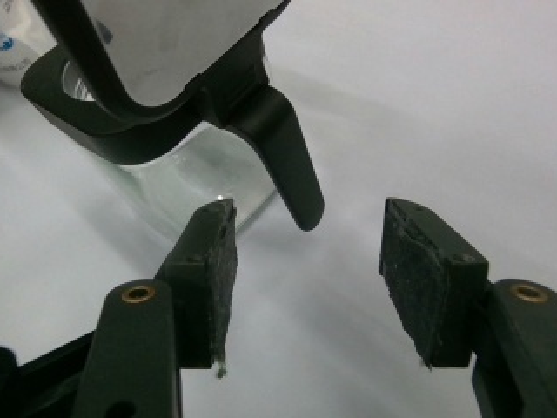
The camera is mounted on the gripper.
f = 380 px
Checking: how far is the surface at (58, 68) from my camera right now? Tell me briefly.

13.6 centimeters, roughly.

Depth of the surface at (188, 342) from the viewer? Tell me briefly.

That's 7.2 centimeters.

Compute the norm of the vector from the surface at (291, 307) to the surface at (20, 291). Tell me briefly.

Straight line: 13.7 centimeters.

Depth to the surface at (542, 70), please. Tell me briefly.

Somewhere near 19.7 centimeters.

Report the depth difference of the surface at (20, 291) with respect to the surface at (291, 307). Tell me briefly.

About 3.3 centimeters further away.

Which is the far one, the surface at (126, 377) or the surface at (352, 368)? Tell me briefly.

The farther one is the surface at (352, 368).

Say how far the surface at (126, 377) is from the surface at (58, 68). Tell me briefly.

They're about 12.7 centimeters apart.

